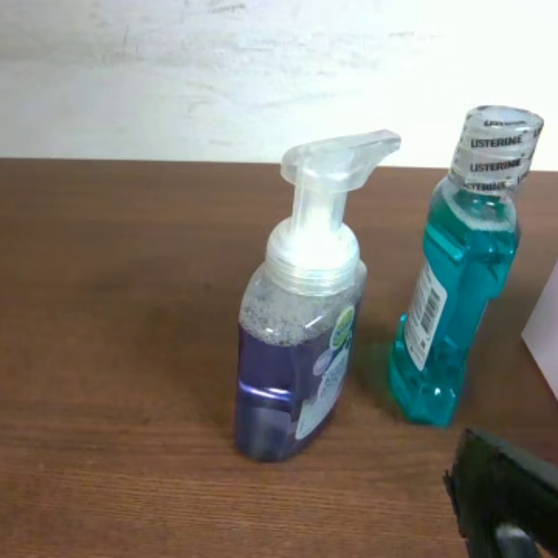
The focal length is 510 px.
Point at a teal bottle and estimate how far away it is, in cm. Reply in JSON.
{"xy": [471, 223], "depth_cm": 23.3}
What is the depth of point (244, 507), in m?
0.252
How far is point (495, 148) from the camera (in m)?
0.218
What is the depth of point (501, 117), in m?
0.219
